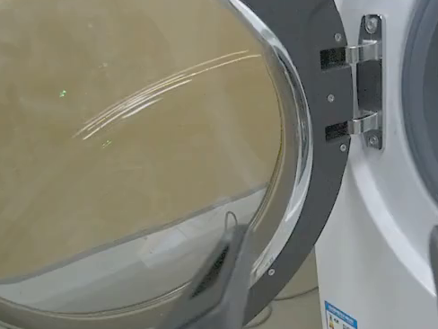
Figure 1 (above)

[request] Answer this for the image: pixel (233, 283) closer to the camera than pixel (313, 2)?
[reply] yes
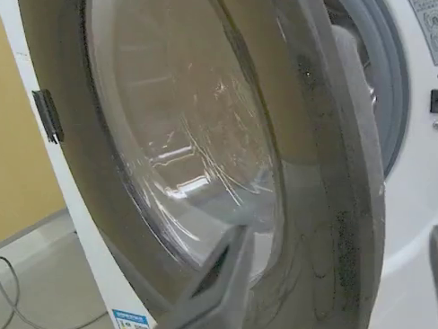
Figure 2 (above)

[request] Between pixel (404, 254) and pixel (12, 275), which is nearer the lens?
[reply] pixel (404, 254)
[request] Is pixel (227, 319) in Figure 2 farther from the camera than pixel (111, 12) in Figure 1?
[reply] no
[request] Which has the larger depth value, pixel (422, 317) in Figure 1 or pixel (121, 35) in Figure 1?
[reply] pixel (422, 317) in Figure 1
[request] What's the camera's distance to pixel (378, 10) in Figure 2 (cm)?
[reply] ~37.9cm
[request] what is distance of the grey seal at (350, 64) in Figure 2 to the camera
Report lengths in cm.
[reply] ~18.8cm
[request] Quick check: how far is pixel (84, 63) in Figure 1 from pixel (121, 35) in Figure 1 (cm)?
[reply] ~3.6cm
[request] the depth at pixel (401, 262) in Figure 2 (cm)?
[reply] ~44.2cm
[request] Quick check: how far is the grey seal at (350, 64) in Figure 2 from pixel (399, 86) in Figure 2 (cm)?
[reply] ~23.2cm
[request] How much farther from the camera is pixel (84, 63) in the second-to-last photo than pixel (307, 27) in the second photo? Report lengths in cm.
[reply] 20.1cm
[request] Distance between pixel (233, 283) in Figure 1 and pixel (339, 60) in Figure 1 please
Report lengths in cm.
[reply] ~38.4cm
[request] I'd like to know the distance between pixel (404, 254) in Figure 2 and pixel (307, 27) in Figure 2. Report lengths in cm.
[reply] ~34.5cm
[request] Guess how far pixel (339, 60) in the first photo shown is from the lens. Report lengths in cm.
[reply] ~43.6cm
